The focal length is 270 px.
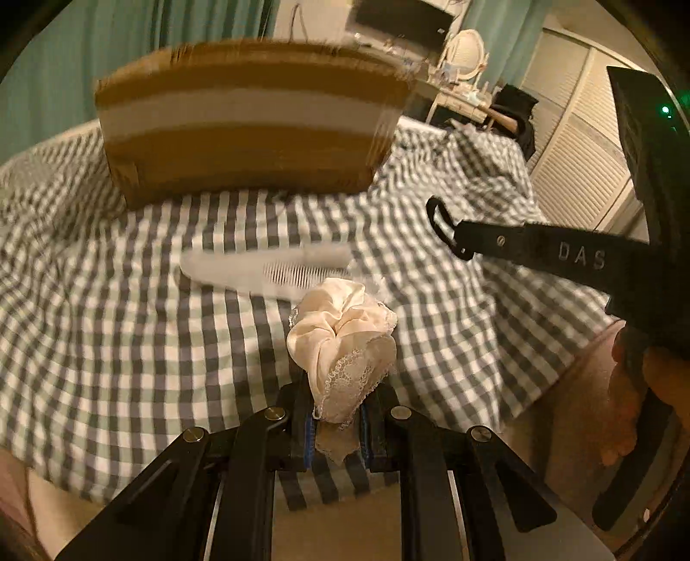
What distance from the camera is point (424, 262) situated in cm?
24.0

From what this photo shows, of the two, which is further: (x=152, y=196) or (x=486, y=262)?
(x=486, y=262)

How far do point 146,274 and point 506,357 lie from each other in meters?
0.31

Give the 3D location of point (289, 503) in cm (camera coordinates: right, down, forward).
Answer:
(-2.4, 11.2, 11.0)

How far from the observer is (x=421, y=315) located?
0.21 metres

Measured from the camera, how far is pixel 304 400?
86 mm

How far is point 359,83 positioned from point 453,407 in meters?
0.26

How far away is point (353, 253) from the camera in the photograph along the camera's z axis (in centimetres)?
23.0

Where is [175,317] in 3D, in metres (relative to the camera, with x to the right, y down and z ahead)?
(-0.113, 0.016, 0.164)

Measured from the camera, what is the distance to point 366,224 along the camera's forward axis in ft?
0.82

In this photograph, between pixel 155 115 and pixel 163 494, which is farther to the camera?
pixel 155 115

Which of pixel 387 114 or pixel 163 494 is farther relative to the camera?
pixel 387 114

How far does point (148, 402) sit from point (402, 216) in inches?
11.26

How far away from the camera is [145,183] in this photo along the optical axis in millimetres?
178

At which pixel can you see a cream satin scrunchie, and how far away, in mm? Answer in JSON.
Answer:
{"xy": [343, 341], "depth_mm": 102}

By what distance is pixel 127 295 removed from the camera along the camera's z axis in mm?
160

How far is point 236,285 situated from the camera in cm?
18.8

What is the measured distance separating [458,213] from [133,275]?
1.212 ft
